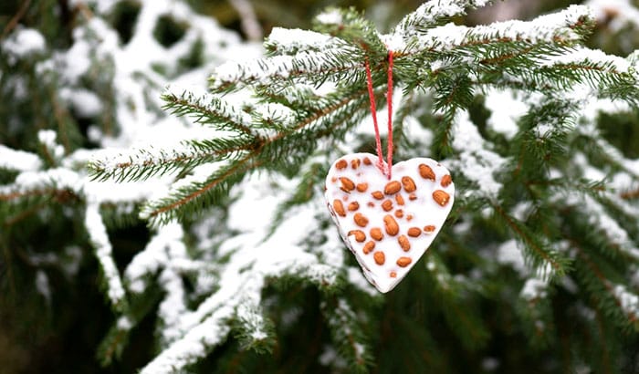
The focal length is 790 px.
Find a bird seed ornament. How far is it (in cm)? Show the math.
Location: (388, 202)
Edge pixels: (390, 51), (392, 288)
Size in pixels = sqrt((392 - 390)^2 + (288 - 51)^2) = 237 px
Actual size: about 17.0 cm
Depth = focal length * actual size / size in pixels = 790 * 17.0 / 237 = 56.7 cm
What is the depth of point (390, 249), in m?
0.560
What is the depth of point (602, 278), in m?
0.746
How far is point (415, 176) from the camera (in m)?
0.577
